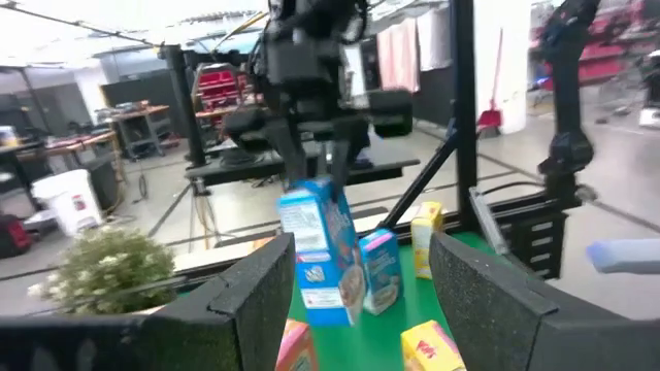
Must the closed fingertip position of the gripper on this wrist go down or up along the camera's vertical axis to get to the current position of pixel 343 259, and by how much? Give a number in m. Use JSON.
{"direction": "down", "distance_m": 0.043}

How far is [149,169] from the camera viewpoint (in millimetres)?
5062

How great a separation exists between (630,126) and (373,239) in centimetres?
506.1

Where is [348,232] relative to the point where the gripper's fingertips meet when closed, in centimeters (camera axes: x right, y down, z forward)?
(0.4, 2.2, 20.5)

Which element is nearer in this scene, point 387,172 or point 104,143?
point 387,172

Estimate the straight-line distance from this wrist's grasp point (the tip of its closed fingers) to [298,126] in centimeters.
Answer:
24.8

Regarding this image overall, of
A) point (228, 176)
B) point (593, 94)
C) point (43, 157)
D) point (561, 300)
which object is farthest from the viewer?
point (593, 94)

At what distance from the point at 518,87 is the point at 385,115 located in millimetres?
4717

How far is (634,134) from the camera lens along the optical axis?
12.558ft

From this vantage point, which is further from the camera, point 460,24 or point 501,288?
point 460,24

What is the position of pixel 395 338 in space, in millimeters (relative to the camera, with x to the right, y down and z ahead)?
(94, 226, 500)

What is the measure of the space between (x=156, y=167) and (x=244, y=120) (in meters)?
5.417

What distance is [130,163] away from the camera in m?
5.028

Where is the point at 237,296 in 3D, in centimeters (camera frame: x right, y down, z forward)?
(-1.8, 2.1, 6.5)

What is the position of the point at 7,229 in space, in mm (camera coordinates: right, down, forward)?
(-2982, 374, 3034)

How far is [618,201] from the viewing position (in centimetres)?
254.3

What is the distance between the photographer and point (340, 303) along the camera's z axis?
0.287 metres

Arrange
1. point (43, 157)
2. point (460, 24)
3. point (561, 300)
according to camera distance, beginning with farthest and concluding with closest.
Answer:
point (43, 157) > point (460, 24) > point (561, 300)

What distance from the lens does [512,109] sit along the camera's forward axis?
432.4 cm

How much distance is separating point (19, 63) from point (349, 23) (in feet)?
17.078

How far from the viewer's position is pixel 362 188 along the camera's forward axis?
136.79 inches

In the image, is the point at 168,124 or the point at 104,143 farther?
the point at 168,124

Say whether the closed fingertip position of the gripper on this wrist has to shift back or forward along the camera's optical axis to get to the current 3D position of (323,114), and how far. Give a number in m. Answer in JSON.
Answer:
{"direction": "forward", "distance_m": 0.218}

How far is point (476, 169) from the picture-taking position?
2.351 ft

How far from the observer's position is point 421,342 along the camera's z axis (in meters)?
0.331

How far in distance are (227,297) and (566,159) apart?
854mm

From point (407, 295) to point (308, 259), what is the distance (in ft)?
1.175
